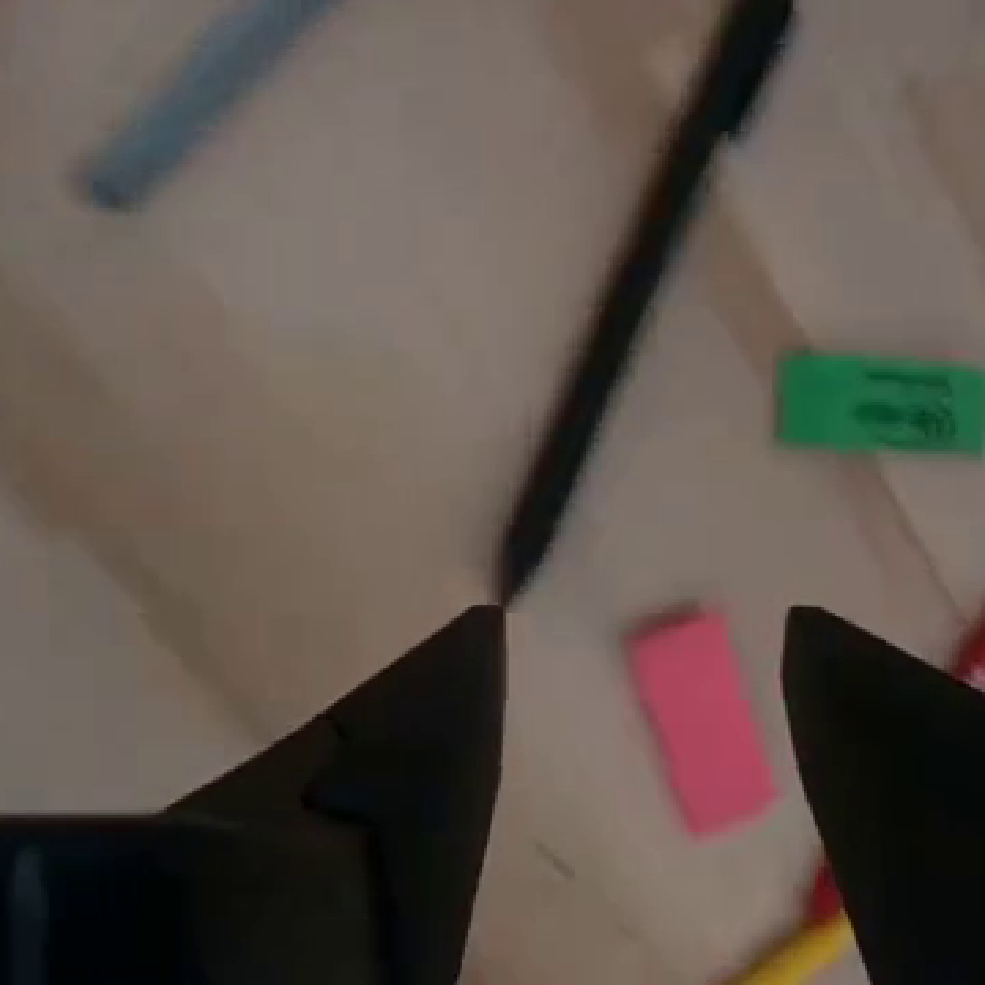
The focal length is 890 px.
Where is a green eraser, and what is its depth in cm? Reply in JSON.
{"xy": [882, 409], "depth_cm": 18.9}
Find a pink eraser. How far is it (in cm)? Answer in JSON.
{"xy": [704, 718], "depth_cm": 18.6}
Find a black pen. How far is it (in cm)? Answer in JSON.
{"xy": [630, 285], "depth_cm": 17.3}
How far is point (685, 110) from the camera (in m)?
0.176
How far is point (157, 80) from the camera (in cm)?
15.1
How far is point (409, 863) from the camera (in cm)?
6.4
